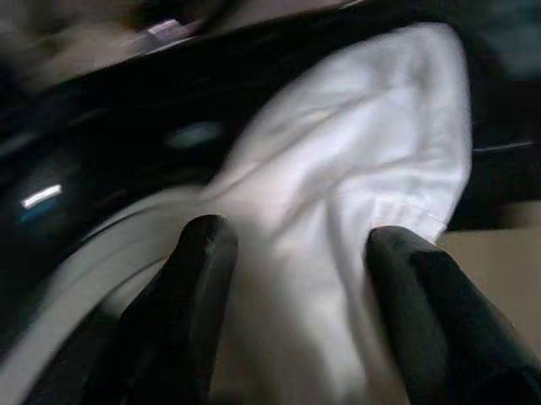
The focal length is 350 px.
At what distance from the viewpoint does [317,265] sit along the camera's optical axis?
3.66 inches

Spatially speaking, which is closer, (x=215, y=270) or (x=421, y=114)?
(x=215, y=270)

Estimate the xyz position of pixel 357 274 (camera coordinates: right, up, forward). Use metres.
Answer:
(0.022, -0.019, 0.091)

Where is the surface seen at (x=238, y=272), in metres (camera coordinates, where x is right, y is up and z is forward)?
(-0.010, -0.020, 0.098)

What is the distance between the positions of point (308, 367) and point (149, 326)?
4.0cm

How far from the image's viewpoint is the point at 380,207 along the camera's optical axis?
10.5 centimetres

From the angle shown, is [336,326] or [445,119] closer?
[336,326]

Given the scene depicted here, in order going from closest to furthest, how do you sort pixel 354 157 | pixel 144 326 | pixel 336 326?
pixel 144 326
pixel 336 326
pixel 354 157

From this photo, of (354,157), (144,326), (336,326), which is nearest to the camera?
(144,326)

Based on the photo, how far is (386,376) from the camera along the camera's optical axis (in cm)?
7.8

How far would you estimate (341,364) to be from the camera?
0.08 metres

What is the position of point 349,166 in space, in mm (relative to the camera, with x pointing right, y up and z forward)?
(25, 12, 115)

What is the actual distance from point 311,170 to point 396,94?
0.06 m

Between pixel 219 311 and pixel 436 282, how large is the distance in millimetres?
47

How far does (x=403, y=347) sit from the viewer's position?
0.07 m

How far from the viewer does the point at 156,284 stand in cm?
6.9

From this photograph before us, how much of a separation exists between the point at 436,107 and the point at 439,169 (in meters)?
0.03

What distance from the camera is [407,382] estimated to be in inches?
2.82

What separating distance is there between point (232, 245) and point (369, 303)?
38mm

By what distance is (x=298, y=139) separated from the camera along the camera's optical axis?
0.412 feet

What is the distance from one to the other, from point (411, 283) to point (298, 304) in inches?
1.13

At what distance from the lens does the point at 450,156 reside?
12.9cm

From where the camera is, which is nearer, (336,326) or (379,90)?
(336,326)
